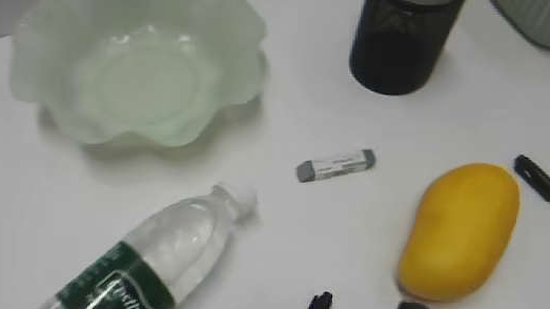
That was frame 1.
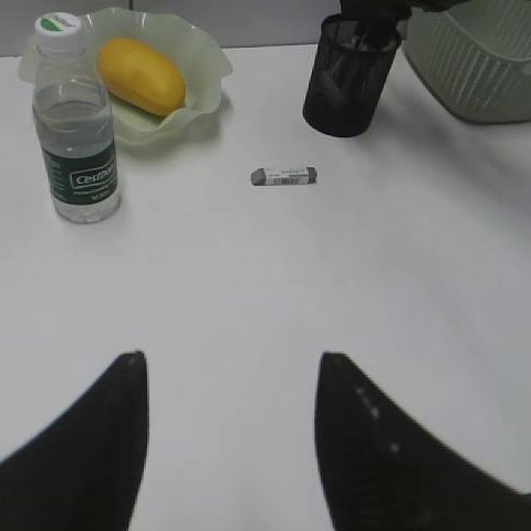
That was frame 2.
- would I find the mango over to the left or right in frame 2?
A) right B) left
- B
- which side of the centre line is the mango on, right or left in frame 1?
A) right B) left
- A
